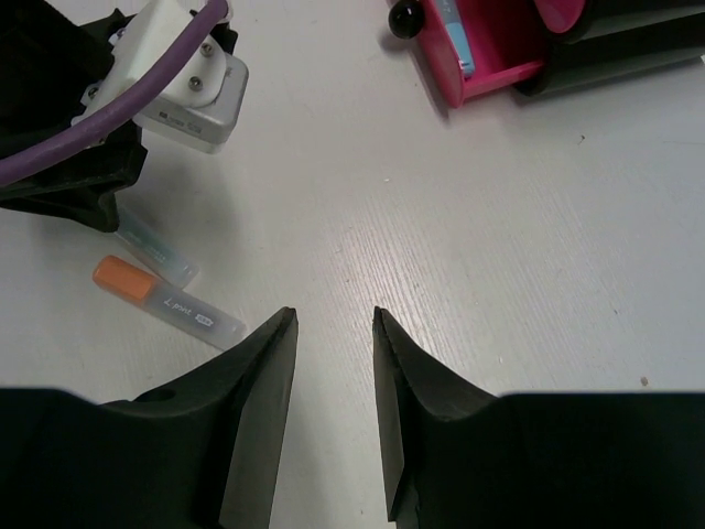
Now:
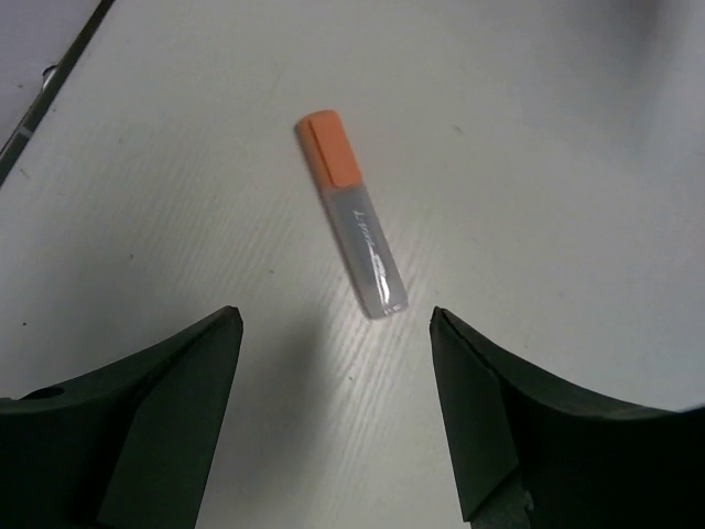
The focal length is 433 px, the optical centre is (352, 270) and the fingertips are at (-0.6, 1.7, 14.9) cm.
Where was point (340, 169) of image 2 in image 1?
[133, 288]
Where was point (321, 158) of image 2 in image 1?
[117, 289]
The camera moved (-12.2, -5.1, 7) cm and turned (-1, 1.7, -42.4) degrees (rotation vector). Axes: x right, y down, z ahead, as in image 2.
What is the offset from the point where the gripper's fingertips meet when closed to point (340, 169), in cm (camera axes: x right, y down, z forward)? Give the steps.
Match in image 1: (133, 288)
Lens distortion: small
Without the rotation = (133, 288) rotated by (1, -1.7, 42.4) degrees = (166, 122)
Disparity in x = 166 - 340 = -174 px
Pixels from centre = 166 - 352 = -186 px
Depth = (focal length * move right - pixels from centre * move ahead) / disparity = (433 * (-12.2) - (-186) * 7) / (-174) = (-5282.6 - (-1302)) / (-174) = -3980.6 / (-174) = 22.9 cm
Right of the camera = (x - centre x) * depth / focal length = (340 - 352) * 22.9 / 433 = -0.6 cm
Down from the camera = (y - centre y) * depth / focal length = (169 - 270) * 22.9 / 433 = -5.3 cm
From the fingertips = (right, down, depth) - fingertips = (-0.6, -5.3, 22.9) - (-0.6, 1.7, 14.9) = (0.0, -7.0, 8.0) cm
Between the fingers? no
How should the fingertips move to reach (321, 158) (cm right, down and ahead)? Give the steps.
Match in image 1: (117, 289)
Lens distortion: small
Without the rotation = (117, 289) rotated by (1, -1.7, 42.4) degrees = (153, 111)
Disparity in x = 153 - 321 = -168 px
Pixels from centre = 153 - 352 = -199 px
Depth = (focal length * move right - pixels from centre * move ahead) / disparity = (433 * (-12.2) - (-199) * 7) / (-168) = (-5282.6 - (-1393)) / (-168) = -3889.6 / (-168) = 23.2 cm
Right of the camera = (x - centre x) * depth / focal length = (321 - 352) * 23.2 / 433 = -1.7 cm
Down from the camera = (y - centre y) * depth / focal length = (158 - 270) * 23.2 / 433 = -6.0 cm
From the fingertips = (right, down, depth) - fingertips = (-1.7, -6.0, 23.2) - (-0.6, 1.7, 14.9) = (-1.1, -7.7, 8.3) cm
Between the fingers? no
